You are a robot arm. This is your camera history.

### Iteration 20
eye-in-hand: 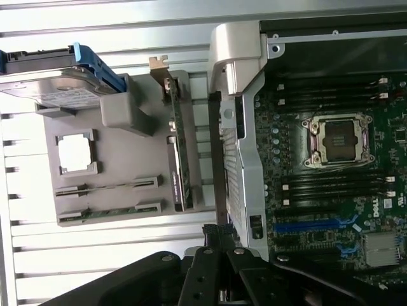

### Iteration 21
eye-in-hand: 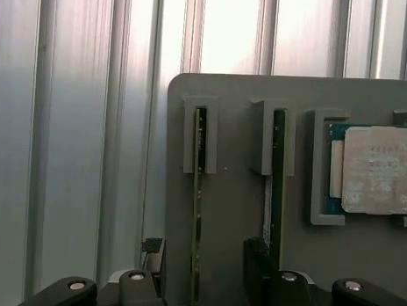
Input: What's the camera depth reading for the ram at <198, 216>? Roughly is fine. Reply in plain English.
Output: I'd say 18 centimetres.
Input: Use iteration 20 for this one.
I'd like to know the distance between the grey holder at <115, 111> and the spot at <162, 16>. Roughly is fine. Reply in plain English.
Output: Roughly 22 centimetres in a straight line.
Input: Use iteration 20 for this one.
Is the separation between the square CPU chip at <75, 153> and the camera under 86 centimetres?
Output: Yes
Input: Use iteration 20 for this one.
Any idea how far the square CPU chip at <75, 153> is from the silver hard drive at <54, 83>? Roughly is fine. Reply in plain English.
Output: Just about 13 centimetres.
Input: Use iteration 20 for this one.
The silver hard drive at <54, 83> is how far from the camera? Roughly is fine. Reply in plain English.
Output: Maybe 24 centimetres.
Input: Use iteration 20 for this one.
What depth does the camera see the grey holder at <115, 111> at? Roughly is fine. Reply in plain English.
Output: The camera is 23 centimetres from the grey holder at <115, 111>.
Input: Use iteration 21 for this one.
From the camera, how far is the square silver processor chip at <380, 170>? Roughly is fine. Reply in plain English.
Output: Its depth is about 17 centimetres.
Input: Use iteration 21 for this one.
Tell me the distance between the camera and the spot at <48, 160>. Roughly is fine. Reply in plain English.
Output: 19 centimetres.
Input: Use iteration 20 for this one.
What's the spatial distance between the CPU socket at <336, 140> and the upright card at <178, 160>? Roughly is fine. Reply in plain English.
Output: Roughly 23 centimetres in a straight line.
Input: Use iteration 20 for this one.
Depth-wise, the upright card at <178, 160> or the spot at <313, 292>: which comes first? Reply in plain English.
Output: The spot at <313, 292> is nearer the lens.
